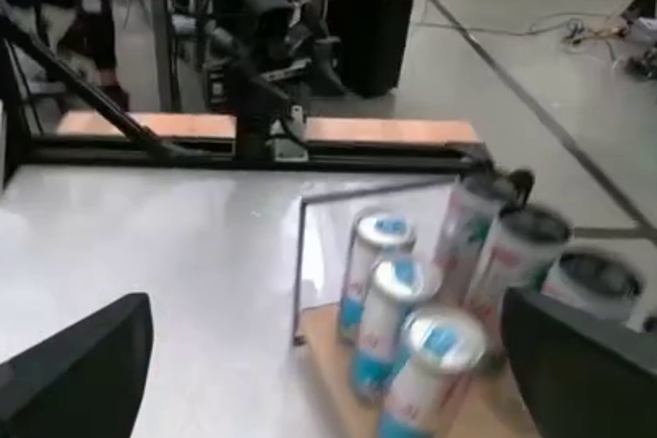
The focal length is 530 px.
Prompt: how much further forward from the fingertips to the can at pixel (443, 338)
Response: 20.0cm

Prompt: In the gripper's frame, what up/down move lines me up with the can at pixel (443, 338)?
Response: down 12.7cm

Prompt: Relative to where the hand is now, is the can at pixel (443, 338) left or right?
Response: right

